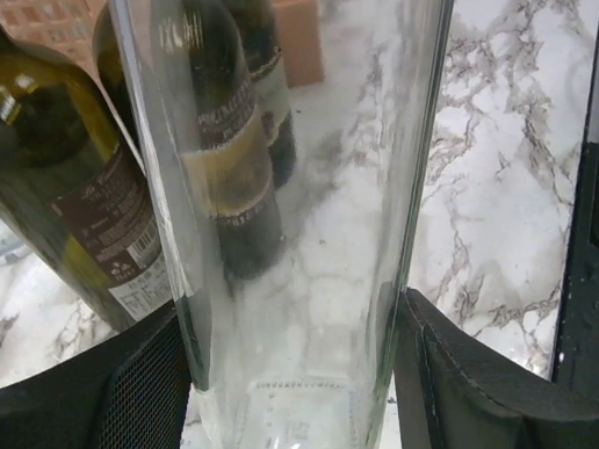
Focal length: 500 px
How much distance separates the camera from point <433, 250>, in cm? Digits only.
38.3
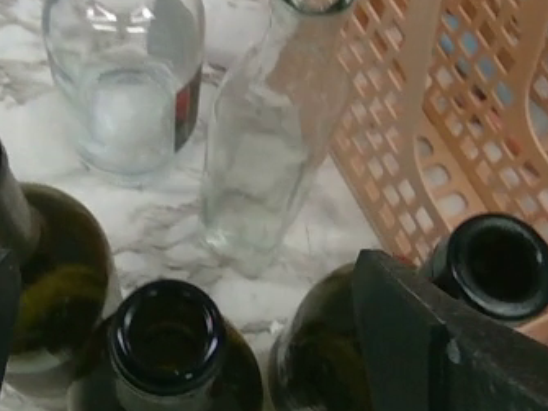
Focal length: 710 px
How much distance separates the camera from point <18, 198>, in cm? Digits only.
20.7
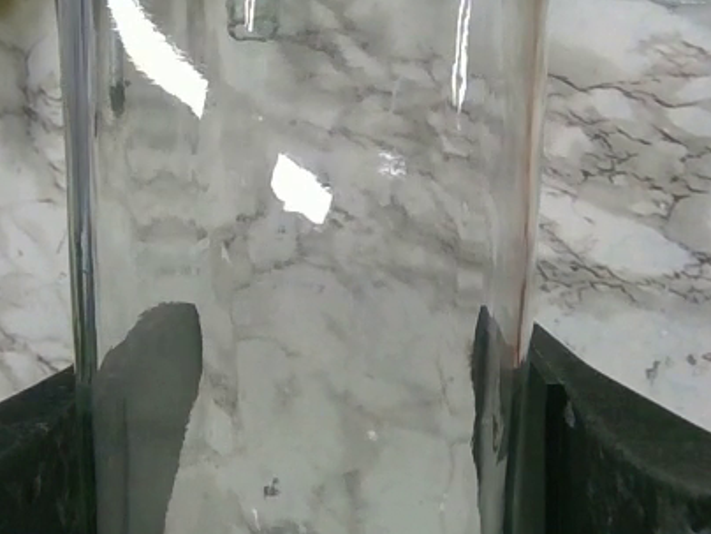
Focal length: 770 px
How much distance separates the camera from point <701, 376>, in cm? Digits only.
33.4
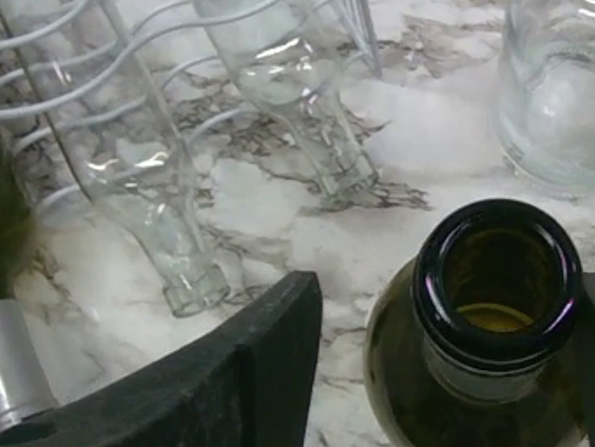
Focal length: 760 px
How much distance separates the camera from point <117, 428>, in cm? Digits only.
8.3
